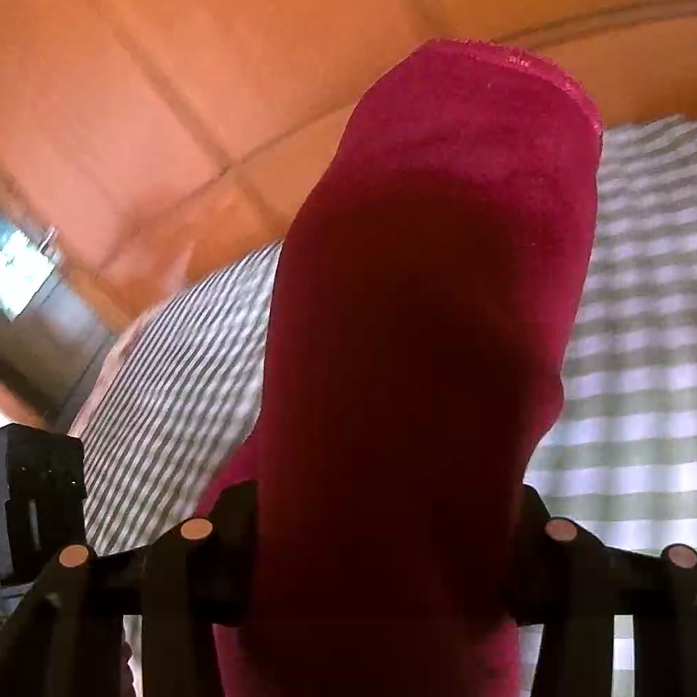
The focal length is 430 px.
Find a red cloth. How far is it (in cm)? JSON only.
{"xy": [434, 261], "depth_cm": 9.8}
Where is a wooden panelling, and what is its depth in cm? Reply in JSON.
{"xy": [670, 63], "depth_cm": 30.8}
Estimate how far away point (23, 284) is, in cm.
269.5
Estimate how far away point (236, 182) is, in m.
0.67
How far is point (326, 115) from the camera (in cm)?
52.8
